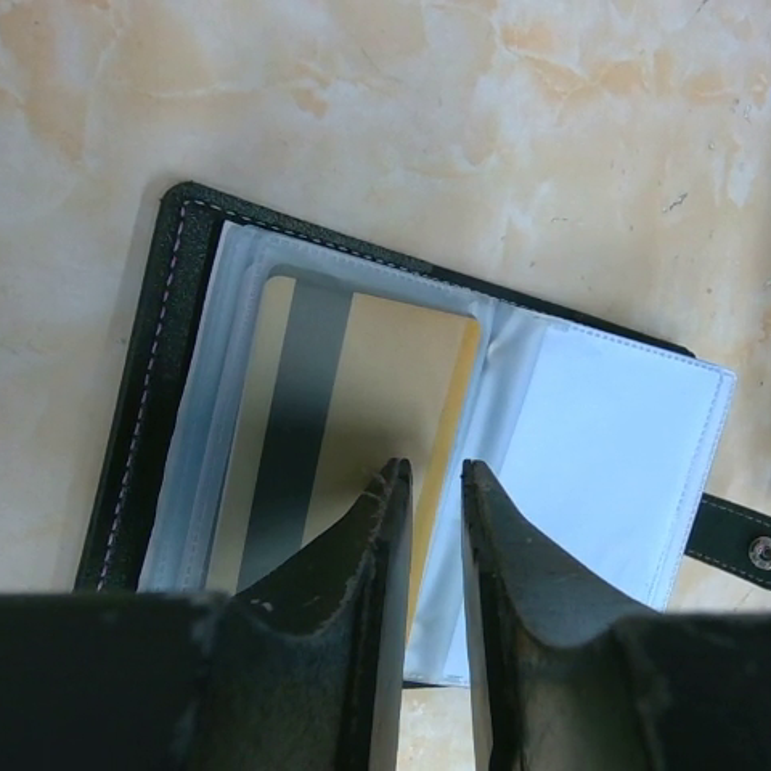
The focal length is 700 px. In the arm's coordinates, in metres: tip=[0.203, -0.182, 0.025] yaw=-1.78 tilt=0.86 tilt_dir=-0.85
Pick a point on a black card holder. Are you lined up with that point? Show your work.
Black card holder: at (741, 542)
Going straight down, the gripper lands at: (396, 457)
Gap right in the picture ≈ 0.109 m
Gap up in the picture ≈ -0.041 m
Picture right, in the arm's axes = (cos(yaw), sin(yaw)) = (cos(-1.78), sin(-1.78)) = (-0.208, -0.978)
Picture up, in the arm's axes = (-sin(yaw), cos(yaw)) = (0.978, -0.208)
Move = gap right × picture right + gap up × picture up = 0.109 × (-0.208, -0.978) + (-0.041) × (0.978, -0.208) = (-0.063, -0.098) m
New position = tip + move = (0.203, -0.182) + (-0.063, -0.098) = (0.140, -0.280) m
Length of the move = √((-0.063)² + (-0.098)²) = 0.117 m
Lined up (within 0.02 m)? 0.117 ≥ 0.02, so no
